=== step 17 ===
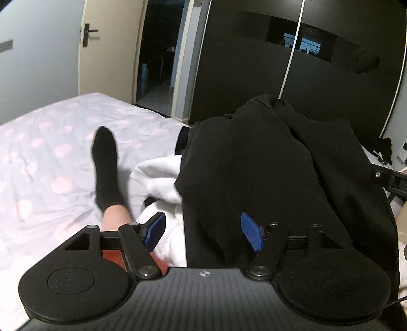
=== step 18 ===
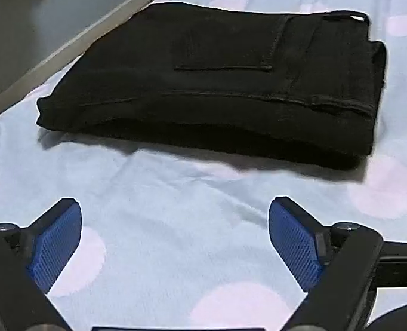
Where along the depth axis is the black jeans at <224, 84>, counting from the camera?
0.36 metres
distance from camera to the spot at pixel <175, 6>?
0.52 metres
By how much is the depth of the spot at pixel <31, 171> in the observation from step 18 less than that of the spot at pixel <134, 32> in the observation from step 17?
1.14 metres
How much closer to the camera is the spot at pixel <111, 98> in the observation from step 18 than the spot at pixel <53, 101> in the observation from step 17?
0.89 metres
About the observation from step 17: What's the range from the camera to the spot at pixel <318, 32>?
1.00 metres
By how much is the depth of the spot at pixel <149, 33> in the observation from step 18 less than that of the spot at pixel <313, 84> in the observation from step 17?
0.77 metres
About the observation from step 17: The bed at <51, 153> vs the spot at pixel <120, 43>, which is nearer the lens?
the bed at <51, 153>
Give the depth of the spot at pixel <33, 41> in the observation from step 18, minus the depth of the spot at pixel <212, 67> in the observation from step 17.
-0.24 metres
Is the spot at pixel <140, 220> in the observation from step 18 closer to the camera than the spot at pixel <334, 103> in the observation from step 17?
yes
